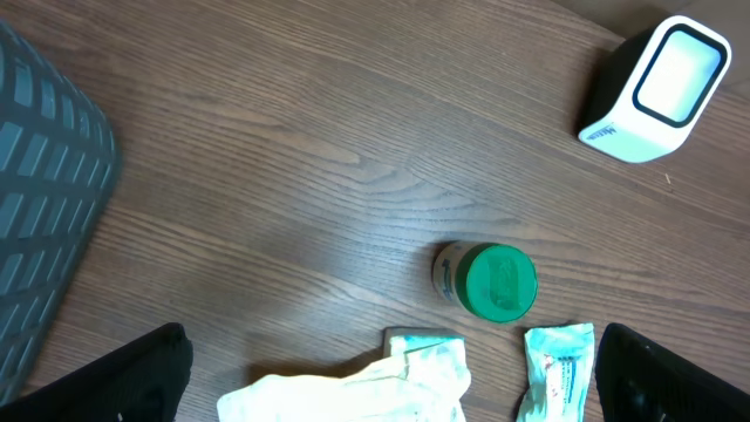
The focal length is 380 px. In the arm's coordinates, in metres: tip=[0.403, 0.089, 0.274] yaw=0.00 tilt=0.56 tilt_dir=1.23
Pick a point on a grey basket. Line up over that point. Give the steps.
Grey basket: pixel (61, 162)
Spot straight below the gripper: (316, 266)
Offset right in the picture ≈ -0.161 m
Offset up in the picture ≈ 0.072 m
Picture right, in the arm's axes = (cos(yaw), sin(yaw)) = (cos(0.00), sin(0.00)) = (1.000, 0.000)
Picture up, in the arm's axes = (-sin(yaw), cos(yaw)) = (0.000, 1.000)
Move = offset right × picture right + offset up × picture up = -0.161 × (1.000, 0.000) + 0.072 × (0.000, 1.000) = (-0.161, 0.072) m
Goal = tip + move = (0.403, 0.089) + (-0.161, 0.072) = (0.242, 0.161) m
Distance to move = √((-0.161)² + 0.072²) = 0.176 m
Lined up already (within 0.02 m)? 0.176 ≥ 0.02, so no
